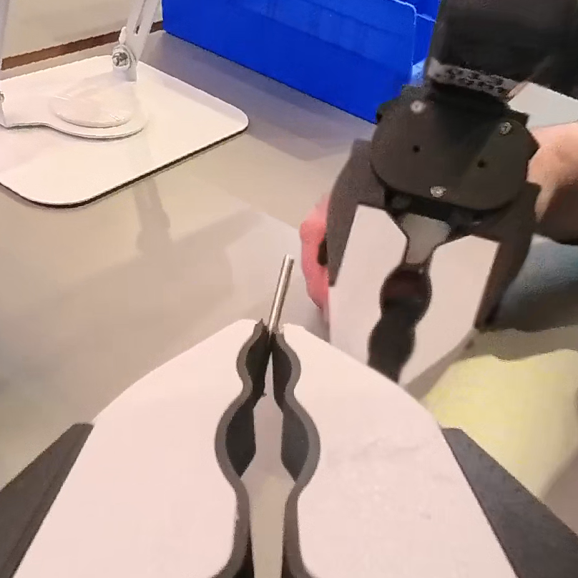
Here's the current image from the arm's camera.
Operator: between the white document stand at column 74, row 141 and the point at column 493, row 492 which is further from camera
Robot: The white document stand at column 74, row 141 is the farther one.
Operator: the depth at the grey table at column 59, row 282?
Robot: It's 0.322m away.
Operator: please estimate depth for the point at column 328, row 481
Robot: About 0.080m from the camera.
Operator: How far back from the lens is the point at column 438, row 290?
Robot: I'd estimate 0.265m.
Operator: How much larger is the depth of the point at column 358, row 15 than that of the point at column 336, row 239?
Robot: About 0.257m further away.
